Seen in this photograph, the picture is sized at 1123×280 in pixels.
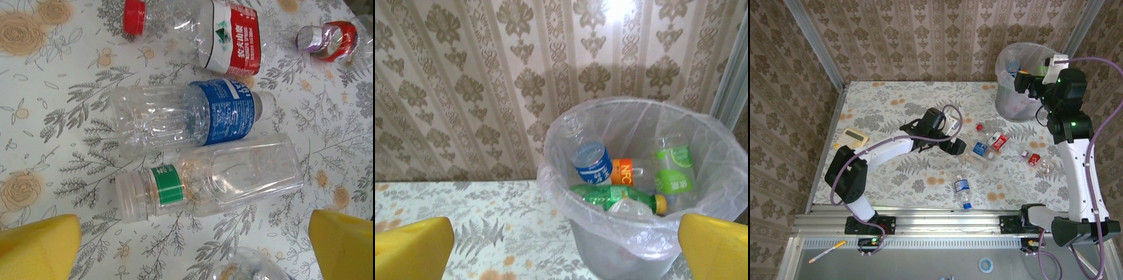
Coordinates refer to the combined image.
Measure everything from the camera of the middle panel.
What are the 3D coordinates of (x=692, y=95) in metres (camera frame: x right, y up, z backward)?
(0.288, 0.097, -0.501)

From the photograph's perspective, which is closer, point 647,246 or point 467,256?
point 647,246

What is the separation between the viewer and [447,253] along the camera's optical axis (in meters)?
0.09

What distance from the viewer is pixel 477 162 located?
66.7 cm

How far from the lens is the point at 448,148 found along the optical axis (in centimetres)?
63.6

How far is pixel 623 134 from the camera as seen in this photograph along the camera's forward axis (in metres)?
0.46

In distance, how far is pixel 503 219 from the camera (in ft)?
1.91

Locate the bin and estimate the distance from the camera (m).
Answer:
[637, 248], 0.250 m

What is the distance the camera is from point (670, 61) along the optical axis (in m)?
0.46

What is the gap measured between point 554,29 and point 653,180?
338 millimetres

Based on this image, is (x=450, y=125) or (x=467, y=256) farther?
(x=450, y=125)

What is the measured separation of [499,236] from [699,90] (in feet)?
1.87

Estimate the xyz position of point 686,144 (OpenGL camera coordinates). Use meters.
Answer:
(0.206, -0.008, -0.380)

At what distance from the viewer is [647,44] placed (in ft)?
1.43

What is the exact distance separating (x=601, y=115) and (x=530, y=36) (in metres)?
0.20

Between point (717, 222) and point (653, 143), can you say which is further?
point (653, 143)

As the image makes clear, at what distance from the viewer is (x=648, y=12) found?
0.40m

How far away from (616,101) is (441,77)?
1.253 feet
